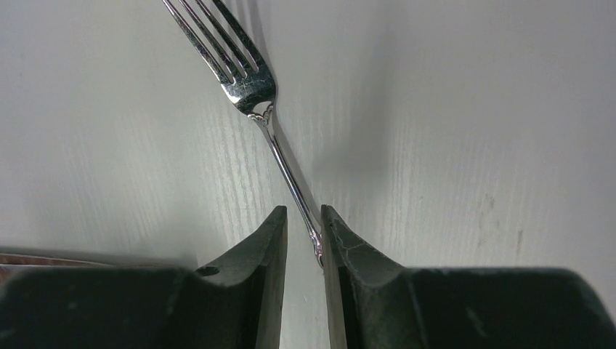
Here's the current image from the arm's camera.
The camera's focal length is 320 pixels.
### How far must the end effector move forward until its tips are level with the silver fork at <247, 81>?
5.6cm

### gripper has to go right for the silver fork at <247, 81>? Return a boolean.
false

